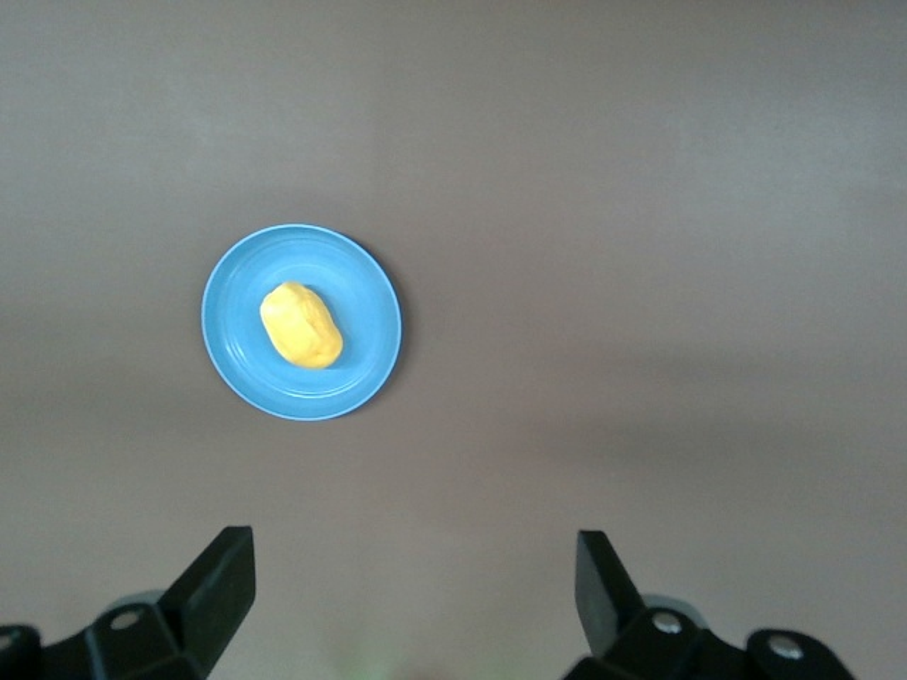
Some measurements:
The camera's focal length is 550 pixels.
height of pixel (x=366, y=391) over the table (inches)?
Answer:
0.8
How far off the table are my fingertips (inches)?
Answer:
16.1
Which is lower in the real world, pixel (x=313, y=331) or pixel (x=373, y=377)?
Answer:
pixel (x=373, y=377)
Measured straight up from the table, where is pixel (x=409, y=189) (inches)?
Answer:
0.0
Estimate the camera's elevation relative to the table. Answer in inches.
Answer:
21.9
